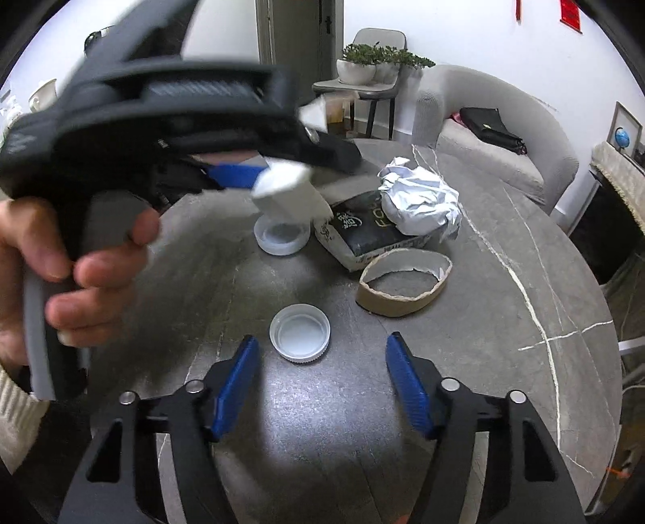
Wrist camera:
From this vantage point, how far off is the point at 419,201 (inches)? Format: JSON -> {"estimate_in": 5.0}
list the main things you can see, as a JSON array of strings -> ["round grey table", "crumpled white wad", "brown cardboard ring", "white round caps", "dark packet", "handheld device", "hand", "grey armchair", "black bag", "chair", "potted plants", "gripper fingers"]
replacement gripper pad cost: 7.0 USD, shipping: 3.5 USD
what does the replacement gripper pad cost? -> The replacement gripper pad costs 7.0 USD.
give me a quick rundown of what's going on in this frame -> A hand on the left holds a dark handheld device with a white block-like piece near its tip, over a round grey marble-look table with a few small bits of litter on it. Two black gripper fingers with blue pads reach in from the bottom edge. Behind the table are a grey armchair and a chair with potted plants on it.
camera to the black packet at 375,230 distance pls
Answer in inches. Format: JSON -> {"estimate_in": 5.7}
